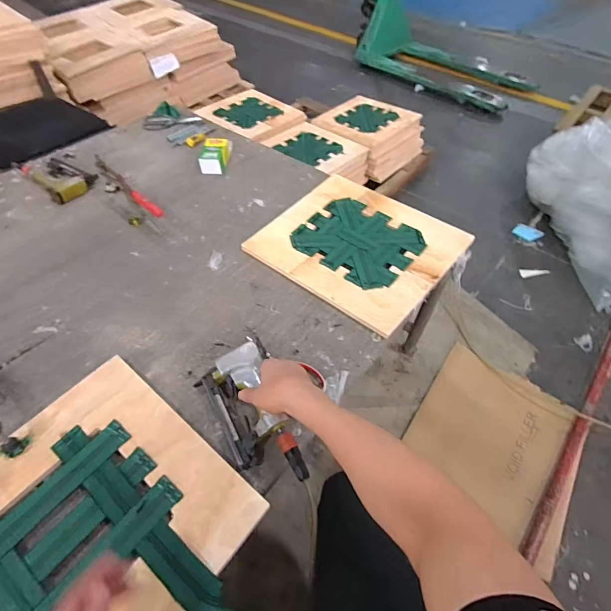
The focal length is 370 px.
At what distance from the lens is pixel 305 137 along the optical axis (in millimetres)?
1788

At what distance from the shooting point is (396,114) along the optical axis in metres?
1.945

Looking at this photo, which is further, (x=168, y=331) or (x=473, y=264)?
(x=473, y=264)

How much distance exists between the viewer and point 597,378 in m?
1.242

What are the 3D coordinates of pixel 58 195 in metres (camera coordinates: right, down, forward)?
(-0.662, -0.296, 0.994)

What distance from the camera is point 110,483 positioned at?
1.853 ft

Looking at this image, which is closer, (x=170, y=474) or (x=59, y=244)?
(x=170, y=474)

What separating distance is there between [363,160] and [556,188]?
0.911 metres

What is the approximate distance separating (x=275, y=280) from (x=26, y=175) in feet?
2.806

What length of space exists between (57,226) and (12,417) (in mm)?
544

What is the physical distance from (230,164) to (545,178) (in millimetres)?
1534

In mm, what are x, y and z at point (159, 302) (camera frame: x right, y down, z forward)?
(-320, -7, 814)

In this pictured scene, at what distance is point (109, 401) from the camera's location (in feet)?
2.113

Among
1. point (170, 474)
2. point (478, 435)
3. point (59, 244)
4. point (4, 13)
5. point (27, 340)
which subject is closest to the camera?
point (170, 474)

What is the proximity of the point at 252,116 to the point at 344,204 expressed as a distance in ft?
3.745

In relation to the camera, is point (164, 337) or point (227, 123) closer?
point (164, 337)

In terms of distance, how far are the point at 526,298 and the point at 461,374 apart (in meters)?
0.538

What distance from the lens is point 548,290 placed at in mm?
1542

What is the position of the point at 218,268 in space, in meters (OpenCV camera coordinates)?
(-0.207, -0.087, 0.876)

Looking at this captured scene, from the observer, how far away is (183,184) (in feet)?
3.571

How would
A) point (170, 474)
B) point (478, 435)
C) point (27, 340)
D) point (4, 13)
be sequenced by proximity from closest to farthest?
point (170, 474) < point (27, 340) < point (478, 435) < point (4, 13)

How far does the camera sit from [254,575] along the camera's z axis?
93.2 centimetres

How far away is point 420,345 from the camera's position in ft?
4.376
